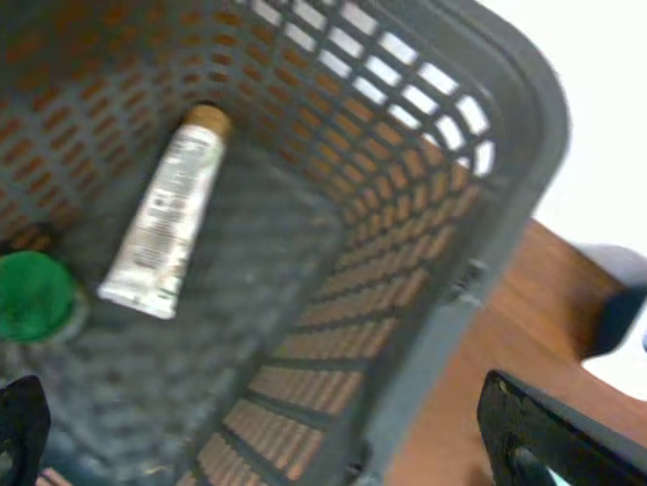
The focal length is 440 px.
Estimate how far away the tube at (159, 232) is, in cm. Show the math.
Physical size ≈ 21.8 cm
Opposite edges: (134, 308), (203, 105)
Apparent size = √((203 - 134)² + (308 - 105)²) = 214 px
Depth = focal length · physical size / apparent size = 440 · 21.8 / 214 = 44.8 cm
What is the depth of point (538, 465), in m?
0.077
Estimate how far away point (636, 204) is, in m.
0.488
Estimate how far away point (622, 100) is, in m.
0.416
